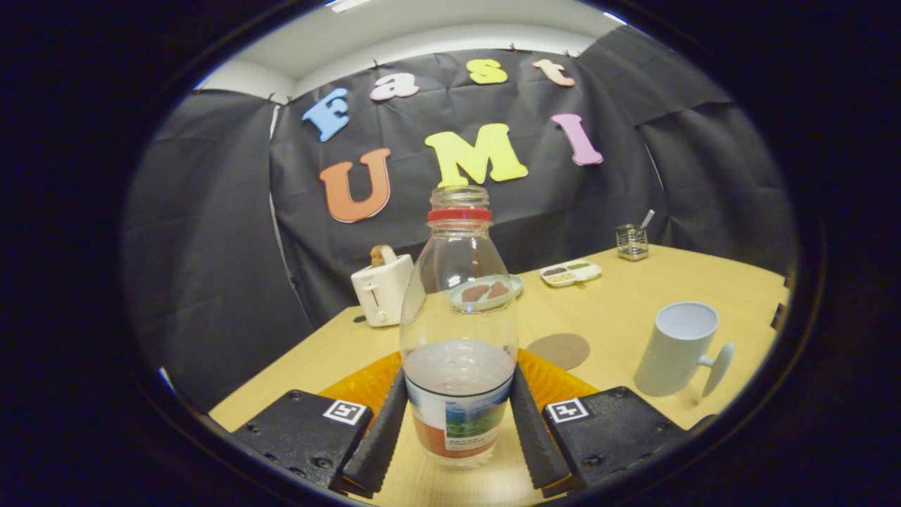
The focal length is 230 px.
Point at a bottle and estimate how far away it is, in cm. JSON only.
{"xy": [458, 310], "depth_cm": 9.2}
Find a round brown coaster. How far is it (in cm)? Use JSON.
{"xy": [564, 349], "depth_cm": 27.6}
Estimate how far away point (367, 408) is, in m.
0.066
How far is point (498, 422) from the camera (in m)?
0.099
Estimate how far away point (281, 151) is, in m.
0.733
